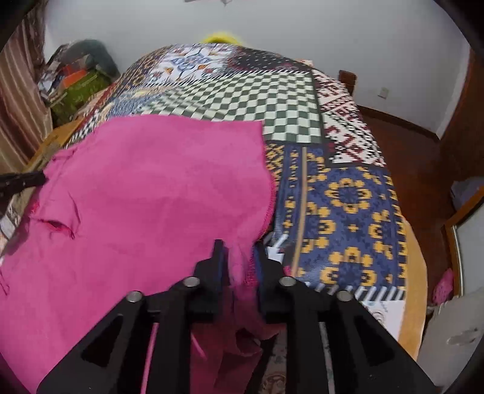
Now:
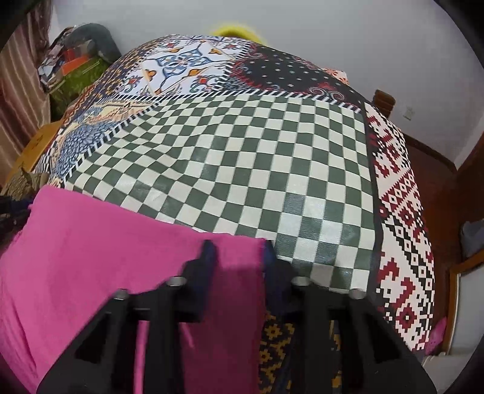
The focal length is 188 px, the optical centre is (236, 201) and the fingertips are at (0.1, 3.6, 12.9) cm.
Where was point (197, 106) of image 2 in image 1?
[209, 83]
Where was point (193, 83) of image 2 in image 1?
[202, 73]
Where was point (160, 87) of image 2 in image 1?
[179, 77]
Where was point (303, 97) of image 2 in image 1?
[272, 71]
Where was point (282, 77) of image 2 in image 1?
[259, 63]
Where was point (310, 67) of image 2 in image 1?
[277, 56]
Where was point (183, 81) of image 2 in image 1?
[195, 72]
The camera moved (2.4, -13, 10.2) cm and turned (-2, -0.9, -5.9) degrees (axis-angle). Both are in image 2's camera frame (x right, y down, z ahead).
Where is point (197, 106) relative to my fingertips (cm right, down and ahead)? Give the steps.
In image 1: (209, 83)
Lens distortion: too large to triangulate
Estimated depth ≈ 19.9 cm
Right of the camera ≈ -4.6 cm
Down from the camera ≈ -11.2 cm
Offset = (right, down, depth) - fingertips = (-4.6, -11.2, 19.9) - (0.1, 3.6, 12.9) = (-4.7, -14.8, 7.0) cm
Between the fingers? no
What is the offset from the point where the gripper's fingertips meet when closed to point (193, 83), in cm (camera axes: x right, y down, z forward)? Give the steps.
In image 1: (202, 73)
Lens distortion: too large to triangulate
Estimated depth ≈ 22.9 cm
Right of the camera ≈ -6.3 cm
Down from the camera ≈ -17.0 cm
Offset = (right, down, depth) - fingertips = (-6.3, -17.0, 22.9) - (0.1, 3.6, 12.9) = (-6.4, -20.6, 10.0) cm
Between the fingers? no
